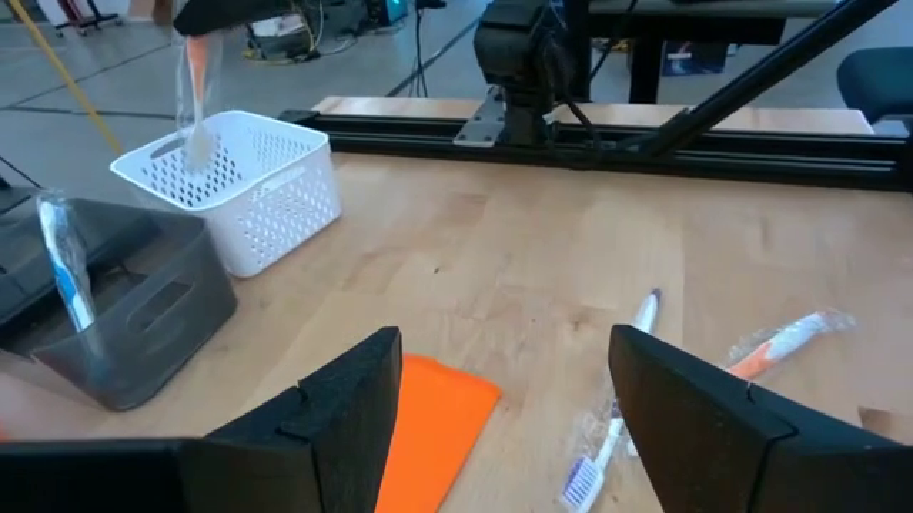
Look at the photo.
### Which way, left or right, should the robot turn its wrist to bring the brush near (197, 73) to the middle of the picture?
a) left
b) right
a

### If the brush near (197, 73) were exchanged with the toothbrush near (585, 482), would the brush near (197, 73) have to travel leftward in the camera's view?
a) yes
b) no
b

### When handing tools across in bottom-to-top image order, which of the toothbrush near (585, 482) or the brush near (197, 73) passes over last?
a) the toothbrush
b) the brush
b

